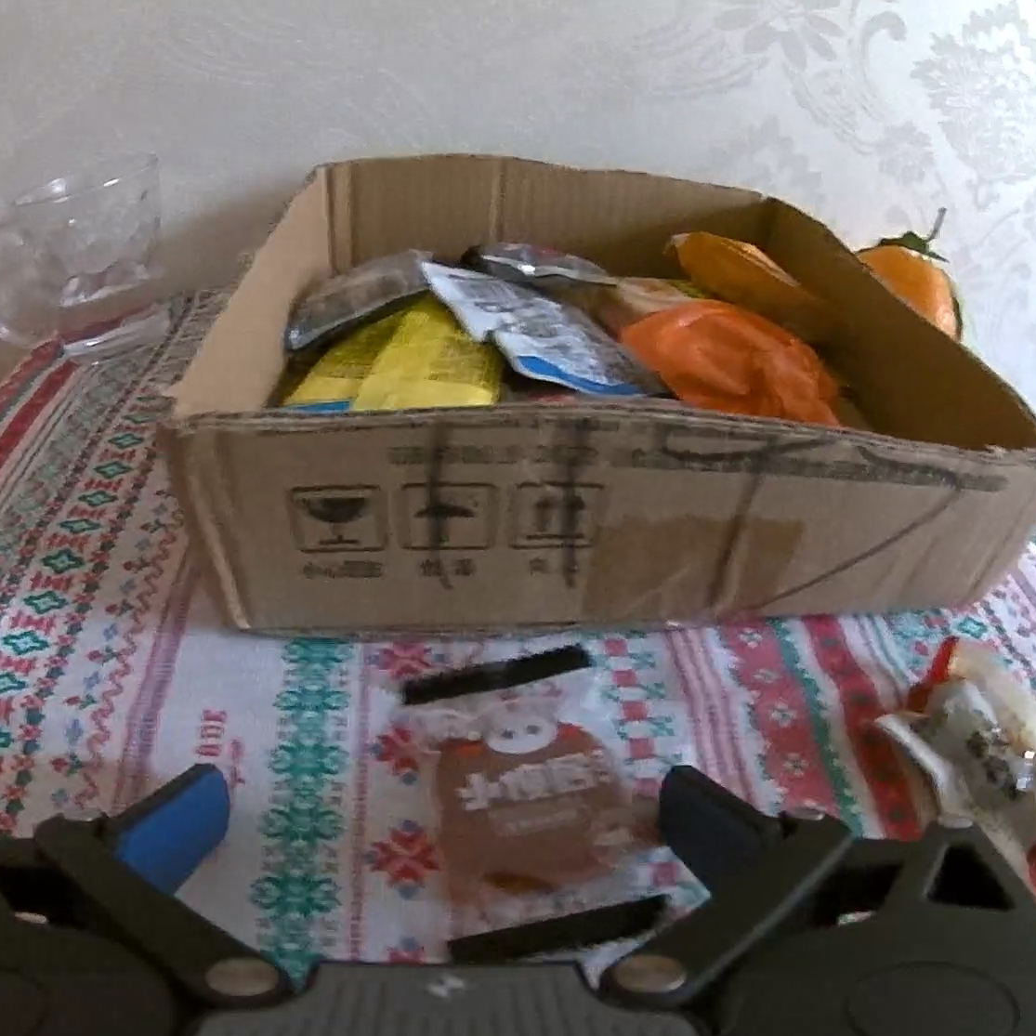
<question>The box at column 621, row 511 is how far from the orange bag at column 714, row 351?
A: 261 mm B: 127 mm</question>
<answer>B</answer>
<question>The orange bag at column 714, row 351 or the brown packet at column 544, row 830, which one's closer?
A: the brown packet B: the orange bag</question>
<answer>A</answer>
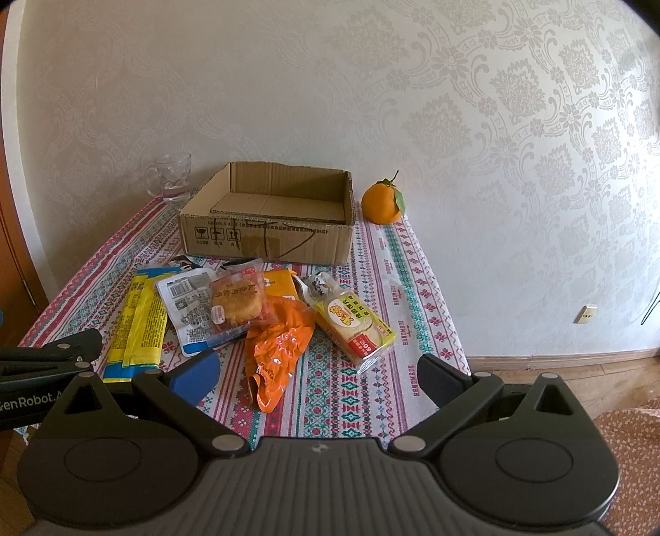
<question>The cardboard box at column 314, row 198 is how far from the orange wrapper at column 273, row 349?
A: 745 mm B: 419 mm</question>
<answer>B</answer>
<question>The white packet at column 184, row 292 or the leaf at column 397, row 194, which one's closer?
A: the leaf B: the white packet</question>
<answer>B</answer>
